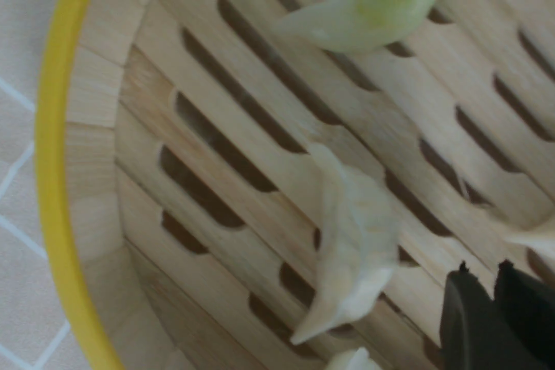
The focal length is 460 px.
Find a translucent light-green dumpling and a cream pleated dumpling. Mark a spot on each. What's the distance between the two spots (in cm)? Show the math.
Translucent light-green dumpling: pixel (348, 26), depth: about 13.1 cm
Cream pleated dumpling: pixel (357, 252), depth: about 13.1 cm
Offset across the image: about 6.4 cm
Depth offset = 13.1 - 13.1 = 0.0 cm
Total distance = sqrt(offset across the image^2 + depth offset^2) = sqrt(6.4^2 + 0.0^2) = 6.4 cm
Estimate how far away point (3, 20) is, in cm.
16.2
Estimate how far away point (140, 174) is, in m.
0.142
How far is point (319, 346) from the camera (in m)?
0.149
